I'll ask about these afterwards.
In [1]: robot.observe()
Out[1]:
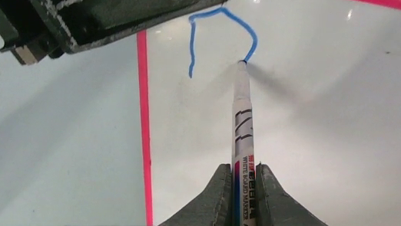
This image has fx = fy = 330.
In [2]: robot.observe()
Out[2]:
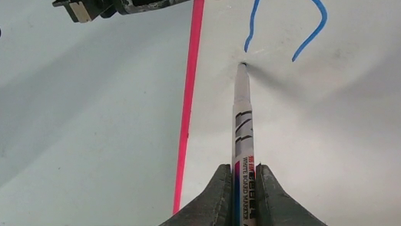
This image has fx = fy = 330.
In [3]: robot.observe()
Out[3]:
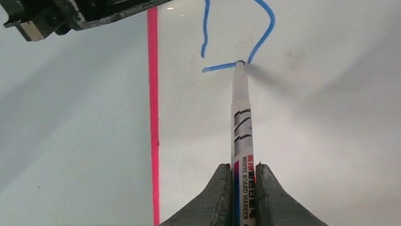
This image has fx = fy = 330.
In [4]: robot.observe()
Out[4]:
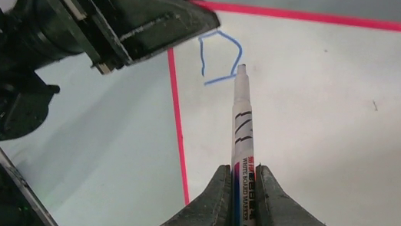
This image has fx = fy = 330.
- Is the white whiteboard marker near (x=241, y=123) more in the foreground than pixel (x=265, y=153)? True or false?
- true
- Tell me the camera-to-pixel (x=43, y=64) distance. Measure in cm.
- In this image, the depth of pixel (x=43, y=64) is roughly 32.7cm.
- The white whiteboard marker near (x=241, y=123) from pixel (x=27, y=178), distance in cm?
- From the white whiteboard marker near (x=241, y=123) to pixel (x=27, y=178) it is 49.1cm.
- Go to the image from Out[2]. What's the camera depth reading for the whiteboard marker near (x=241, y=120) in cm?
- The whiteboard marker near (x=241, y=120) is at a depth of 15.5cm.
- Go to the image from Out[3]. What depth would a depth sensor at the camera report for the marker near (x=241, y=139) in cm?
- The marker near (x=241, y=139) is at a depth of 14.6cm.
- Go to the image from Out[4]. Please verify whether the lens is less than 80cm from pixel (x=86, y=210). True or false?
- true
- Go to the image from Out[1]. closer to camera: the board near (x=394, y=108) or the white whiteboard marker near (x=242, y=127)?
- Out of the board near (x=394, y=108) and the white whiteboard marker near (x=242, y=127), closest to the camera is the white whiteboard marker.
